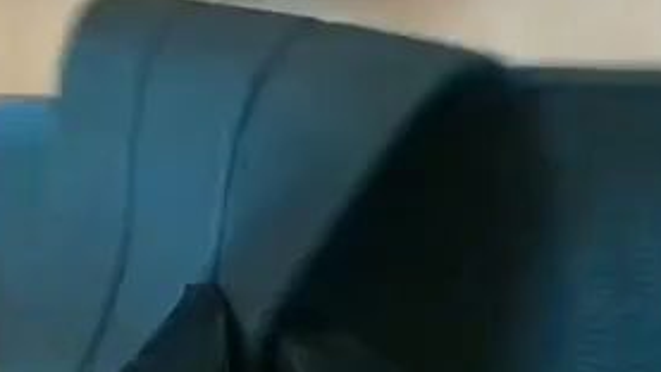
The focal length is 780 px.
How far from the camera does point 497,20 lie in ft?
0.92

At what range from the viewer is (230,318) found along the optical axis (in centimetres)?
9.5

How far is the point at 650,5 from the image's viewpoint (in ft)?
0.95

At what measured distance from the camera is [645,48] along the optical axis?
288mm

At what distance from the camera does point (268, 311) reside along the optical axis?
9.6 cm

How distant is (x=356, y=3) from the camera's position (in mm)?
271

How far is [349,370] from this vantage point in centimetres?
8.1
